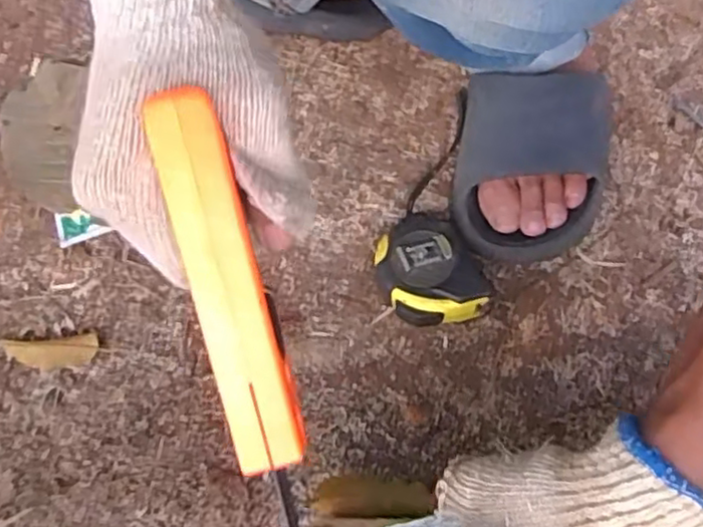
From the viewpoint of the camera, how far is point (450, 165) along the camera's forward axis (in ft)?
1.75

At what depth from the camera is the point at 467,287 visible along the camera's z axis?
45.9 centimetres

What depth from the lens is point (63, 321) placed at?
521 millimetres

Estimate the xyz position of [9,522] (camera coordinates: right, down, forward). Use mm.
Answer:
(-214, 165, 466)

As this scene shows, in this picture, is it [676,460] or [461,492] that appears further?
[461,492]

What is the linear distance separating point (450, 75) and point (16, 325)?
378mm

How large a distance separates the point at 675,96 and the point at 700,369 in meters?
0.36

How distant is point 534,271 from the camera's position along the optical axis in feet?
1.63

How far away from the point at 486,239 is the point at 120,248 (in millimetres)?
270

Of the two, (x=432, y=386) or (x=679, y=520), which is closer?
(x=679, y=520)

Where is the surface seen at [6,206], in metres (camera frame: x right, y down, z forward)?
(-0.260, -0.043, 0.566)

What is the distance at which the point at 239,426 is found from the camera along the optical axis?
0.26 metres

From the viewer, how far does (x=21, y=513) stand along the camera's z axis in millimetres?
468

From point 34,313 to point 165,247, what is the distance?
0.30m

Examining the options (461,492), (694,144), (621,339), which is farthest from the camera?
(694,144)

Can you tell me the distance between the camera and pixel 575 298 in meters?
0.48

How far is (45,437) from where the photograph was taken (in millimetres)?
487

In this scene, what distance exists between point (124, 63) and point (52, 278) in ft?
1.02

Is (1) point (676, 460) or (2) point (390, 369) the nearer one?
(1) point (676, 460)

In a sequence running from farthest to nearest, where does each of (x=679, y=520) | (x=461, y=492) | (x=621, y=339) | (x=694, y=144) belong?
(x=694, y=144) → (x=621, y=339) → (x=461, y=492) → (x=679, y=520)

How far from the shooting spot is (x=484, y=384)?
0.47m

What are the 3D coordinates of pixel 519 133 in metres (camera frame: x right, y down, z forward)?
(0.118, -0.091, 0.473)

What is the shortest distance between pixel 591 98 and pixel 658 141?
0.10 m
